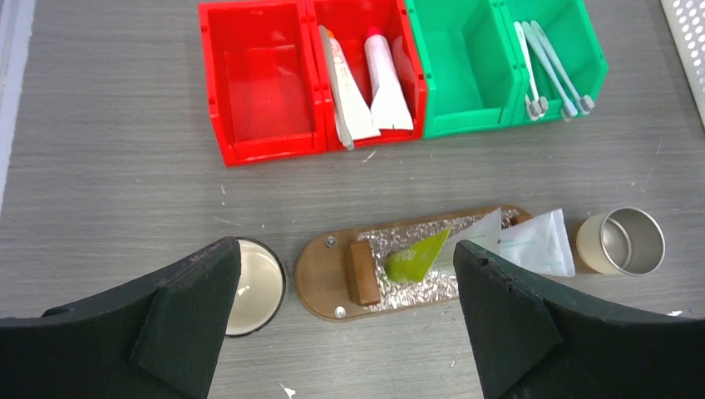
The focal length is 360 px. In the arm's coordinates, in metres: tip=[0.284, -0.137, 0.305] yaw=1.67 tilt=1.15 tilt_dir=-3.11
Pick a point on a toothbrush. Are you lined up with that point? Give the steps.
Toothbrush: pixel (569, 111)
Where the gripper would land if lowered straight down: (318, 280)
Gap right in the picture ≈ 0.315 m
Gap up in the picture ≈ 0.209 m
Picture right, in the arm's axes = (cos(yaw), sin(yaw)) = (cos(1.67), sin(1.67)) = (-0.099, 0.995)
Picture up, in the arm's axes = (-sin(yaw), cos(yaw)) = (-0.995, -0.099)
Move = gap right × picture right + gap up × picture up = 0.315 × (-0.099, 0.995) + 0.209 × (-0.995, -0.099) = (-0.239, 0.293) m
Goal = tip + move = (0.284, -0.137) + (-0.239, 0.293) = (0.045, 0.156) m
Length of the move = √((-0.239)² + 0.293²) = 0.378 m
Lined up (within 0.02 m)? 0.378 ≥ 0.02, so no
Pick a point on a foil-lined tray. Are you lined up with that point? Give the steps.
Foil-lined tray: pixel (402, 295)
Where the gripper would land if lowered straight down: (318, 280)
Gap right in the picture ≈ 0.078 m
Gap up in the picture ≈ -0.018 m
Picture right, in the arm's axes = (cos(yaw), sin(yaw)) = (cos(1.67), sin(1.67)) = (-0.099, 0.995)
Picture up, in the arm's axes = (-sin(yaw), cos(yaw)) = (-0.995, -0.099)
Move = gap right × picture right + gap up × picture up = 0.078 × (-0.099, 0.995) + (-0.018) × (-0.995, -0.099) = (0.010, 0.079) m
Goal = tip + move = (0.284, -0.137) + (0.010, 0.079) = (0.294, -0.058) m
Length of the move = √(0.010² + 0.079²) = 0.080 m
Lined up (within 0.02 m)? 0.080 ≥ 0.02, so no
